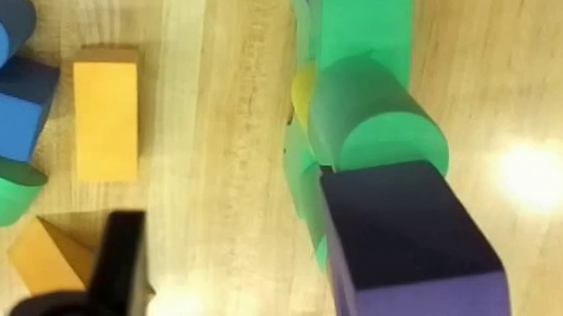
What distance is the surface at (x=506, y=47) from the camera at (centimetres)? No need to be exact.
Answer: 53 centimetres
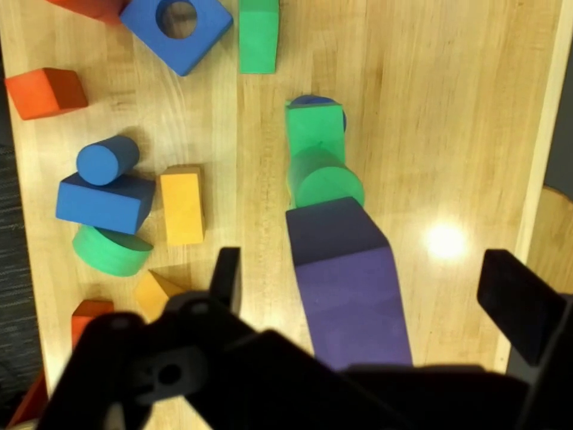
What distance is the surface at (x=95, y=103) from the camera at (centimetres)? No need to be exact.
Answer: 45 centimetres
